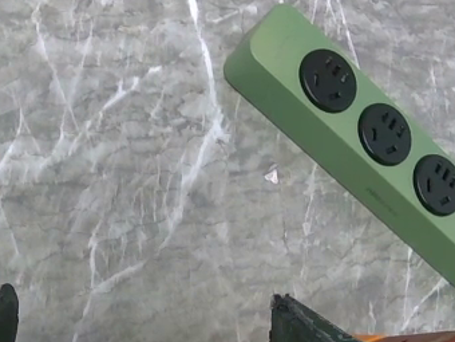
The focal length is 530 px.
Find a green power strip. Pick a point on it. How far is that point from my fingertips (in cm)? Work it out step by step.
Where the fingertips would meet: at (142, 304), depth: about 14.9 cm
Green power strip: at (291, 71), depth: about 27.8 cm
Forward = object depth - fingertip depth = 27.8 - 14.9 = 12.9 cm
Right of the fingertips: about 7.4 cm
Down from the fingertips: about -10.8 cm
Total distance = sqrt(forward^2 + right^2 + down^2) = sqrt(12.9^2 + 7.4^2 + (-10.8)^2) = 18.4 cm
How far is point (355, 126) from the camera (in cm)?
28.8
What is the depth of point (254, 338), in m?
0.276
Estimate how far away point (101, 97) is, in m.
0.269
